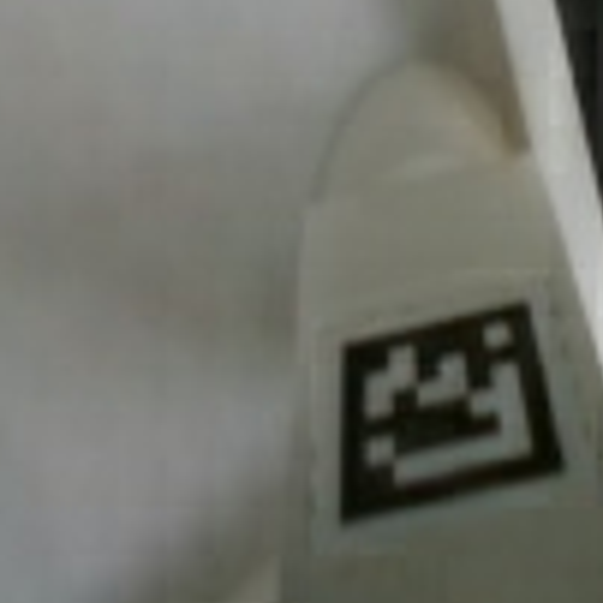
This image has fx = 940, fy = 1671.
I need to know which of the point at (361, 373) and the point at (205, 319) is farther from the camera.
Looking at the point at (361, 373) and the point at (205, 319), the one further back is the point at (205, 319).
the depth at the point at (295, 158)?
In this image, the depth of the point at (295, 158) is roughly 15.0 centimetres.
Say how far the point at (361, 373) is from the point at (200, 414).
The point at (361, 373) and the point at (200, 414) sit about 7.0 centimetres from each other.
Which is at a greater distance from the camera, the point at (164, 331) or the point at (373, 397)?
Checking the point at (164, 331) against the point at (373, 397), the farther from the camera turns out to be the point at (164, 331).
